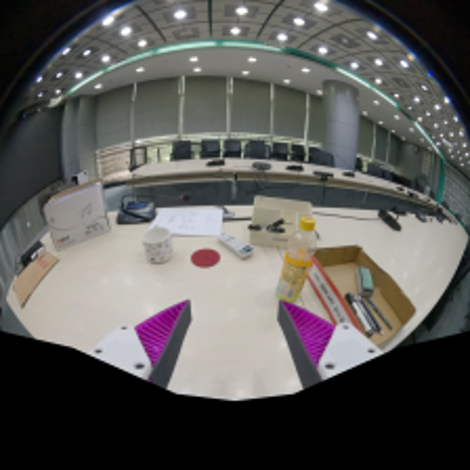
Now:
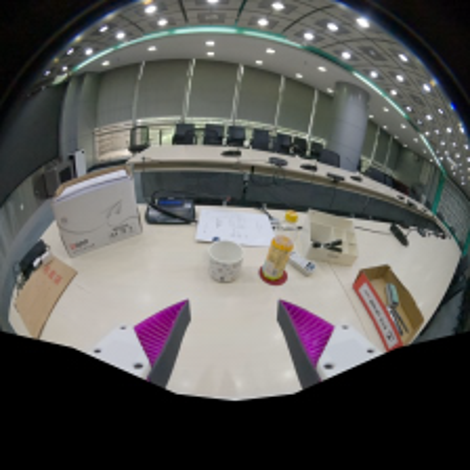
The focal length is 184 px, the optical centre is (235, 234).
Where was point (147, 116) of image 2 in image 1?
[145, 136]
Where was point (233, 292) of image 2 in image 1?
[161, 271]
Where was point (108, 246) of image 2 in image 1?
[84, 242]
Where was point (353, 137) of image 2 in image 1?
[347, 135]
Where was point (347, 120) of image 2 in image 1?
[338, 119]
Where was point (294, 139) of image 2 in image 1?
[291, 146]
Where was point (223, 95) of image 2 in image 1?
[216, 109]
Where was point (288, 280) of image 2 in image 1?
[220, 263]
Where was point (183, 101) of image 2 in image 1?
[178, 119]
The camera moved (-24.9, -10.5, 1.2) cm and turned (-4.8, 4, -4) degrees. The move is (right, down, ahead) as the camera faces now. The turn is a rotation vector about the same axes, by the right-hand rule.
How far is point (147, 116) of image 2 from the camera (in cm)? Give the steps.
Same point in image 1: (145, 136)
Lens distortion: too large to triangulate
Estimated depth ≈ 372.9 cm
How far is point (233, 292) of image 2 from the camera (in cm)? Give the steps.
Same point in image 1: (161, 271)
Lens distortion: too large to triangulate
Estimated depth ≈ 47.4 cm
